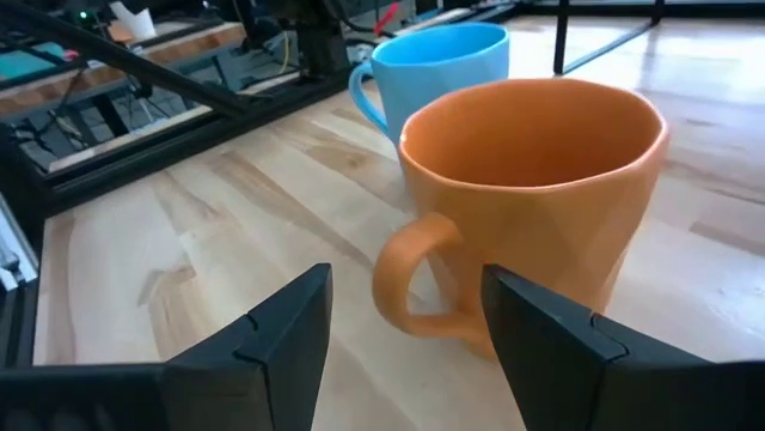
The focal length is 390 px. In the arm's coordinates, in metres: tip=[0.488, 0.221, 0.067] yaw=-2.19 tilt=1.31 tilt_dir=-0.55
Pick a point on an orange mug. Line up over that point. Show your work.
Orange mug: pixel (532, 153)
Where the gripper would land: (418, 283)
Gap right in the picture ≈ 0.056 m
Gap up in the picture ≈ 0.080 m
Picture right, in the arm's axes = (cos(yaw), sin(yaw)) = (cos(-2.19), sin(-2.19)) = (-0.580, -0.814)
Picture up, in the arm's axes = (-sin(yaw), cos(yaw)) = (0.814, -0.580)
Move = gap right * picture right + gap up * picture up = 0.056 * (-0.580, -0.814) + 0.080 * (0.814, -0.580) = (0.033, -0.092) m
Goal = tip + move = (0.488, 0.221) + (0.033, -0.092) = (0.521, 0.129) m
Distance to move = sqrt(0.033^2 + (-0.092)^2) = 0.098 m
Lined up before the move (within 0.02 m)? 0.098 >= 0.02, so no
